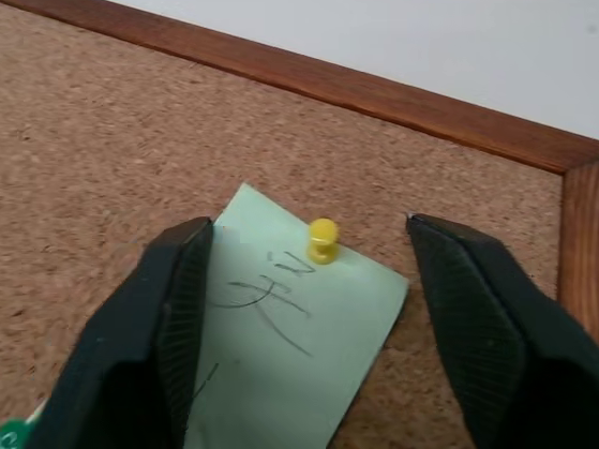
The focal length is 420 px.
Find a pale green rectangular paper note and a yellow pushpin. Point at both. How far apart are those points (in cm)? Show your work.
Pale green rectangular paper note: pixel (287, 357), depth ≈ 8.9 cm
Yellow pushpin: pixel (323, 248), depth ≈ 9.7 cm
Gap in the image plane ≈ 2.4 cm
Depth gap = 9.7 - 8.9 = 0.8 cm
Total distance = √(gap in the image plane² + depth gap²) = √(2.4² + 0.8²) = 2.5 cm
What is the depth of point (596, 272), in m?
0.100
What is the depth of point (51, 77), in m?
0.143
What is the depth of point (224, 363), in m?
0.088
